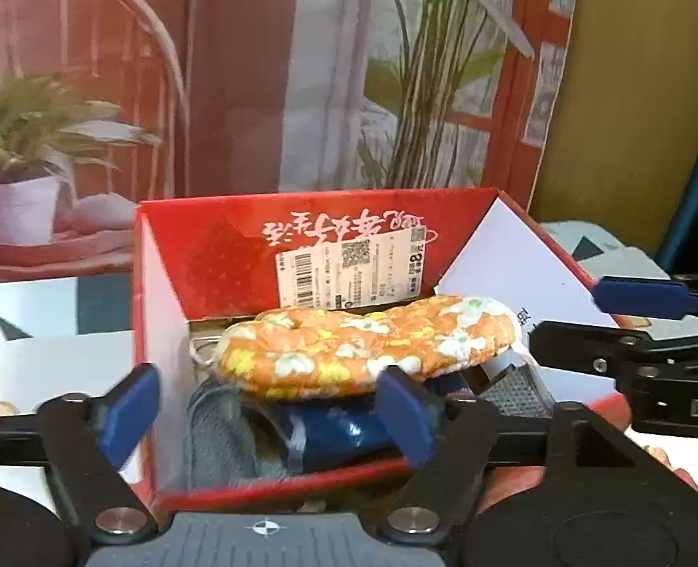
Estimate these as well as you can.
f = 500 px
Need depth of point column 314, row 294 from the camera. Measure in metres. 0.416
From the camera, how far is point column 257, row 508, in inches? 6.9
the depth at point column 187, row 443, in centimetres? 25.4
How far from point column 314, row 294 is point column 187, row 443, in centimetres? 19.0
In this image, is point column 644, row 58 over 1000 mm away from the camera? no
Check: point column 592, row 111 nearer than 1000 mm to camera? yes
